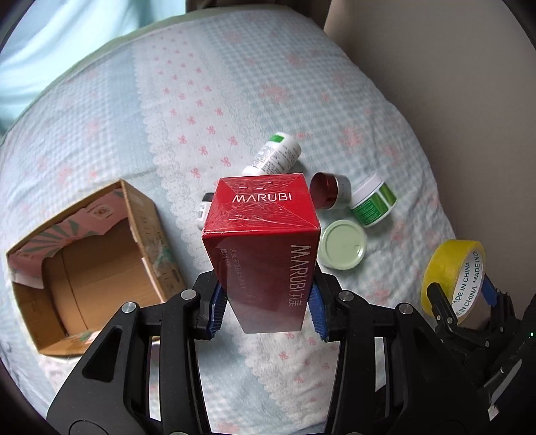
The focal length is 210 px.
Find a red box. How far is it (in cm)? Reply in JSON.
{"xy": [261, 231], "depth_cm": 6.7}
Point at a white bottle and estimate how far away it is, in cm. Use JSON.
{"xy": [278, 156], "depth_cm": 26.5}
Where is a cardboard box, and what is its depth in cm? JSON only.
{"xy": [118, 268], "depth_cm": 23.6}
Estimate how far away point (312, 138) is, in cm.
32.7
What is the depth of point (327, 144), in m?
0.33
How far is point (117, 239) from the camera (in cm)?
24.3
